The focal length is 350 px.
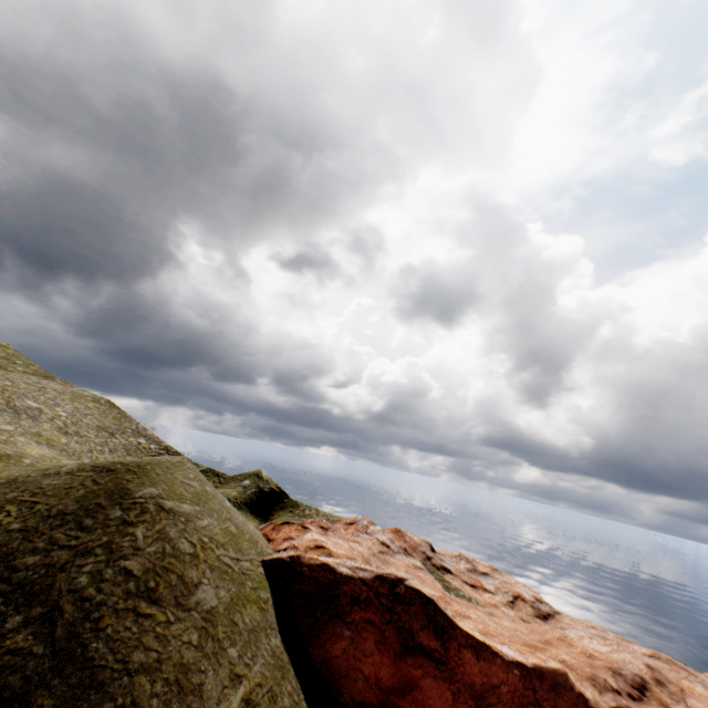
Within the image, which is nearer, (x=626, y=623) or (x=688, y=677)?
(x=688, y=677)

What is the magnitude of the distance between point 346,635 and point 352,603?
1.61 metres

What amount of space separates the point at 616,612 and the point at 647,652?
60.6 metres

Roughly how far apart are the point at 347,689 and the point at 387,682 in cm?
226

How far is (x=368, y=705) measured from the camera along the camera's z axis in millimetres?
19484

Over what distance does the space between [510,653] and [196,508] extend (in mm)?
21384

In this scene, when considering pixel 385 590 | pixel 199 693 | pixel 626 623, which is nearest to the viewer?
pixel 199 693

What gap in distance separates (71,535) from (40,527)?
5.28 feet

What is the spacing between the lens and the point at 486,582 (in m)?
40.9

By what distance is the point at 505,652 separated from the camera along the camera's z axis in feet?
70.9

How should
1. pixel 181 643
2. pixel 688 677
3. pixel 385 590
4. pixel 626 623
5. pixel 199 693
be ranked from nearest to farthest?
pixel 199 693 < pixel 181 643 < pixel 385 590 < pixel 688 677 < pixel 626 623

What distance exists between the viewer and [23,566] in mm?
15797

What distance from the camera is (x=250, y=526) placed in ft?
91.0

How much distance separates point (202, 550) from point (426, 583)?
1965 cm

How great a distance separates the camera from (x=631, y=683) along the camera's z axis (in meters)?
27.9

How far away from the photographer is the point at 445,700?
64.1ft

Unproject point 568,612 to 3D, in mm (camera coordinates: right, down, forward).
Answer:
(43651, 52674, 72188)

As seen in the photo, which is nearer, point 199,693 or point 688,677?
point 199,693

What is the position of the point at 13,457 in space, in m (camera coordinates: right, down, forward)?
(-26.01, 7.91, 27.06)

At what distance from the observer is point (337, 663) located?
20141 mm

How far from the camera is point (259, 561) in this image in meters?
23.2

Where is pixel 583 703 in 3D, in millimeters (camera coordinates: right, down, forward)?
(14762, 22445, 22766)

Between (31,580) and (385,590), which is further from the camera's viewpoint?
(385,590)
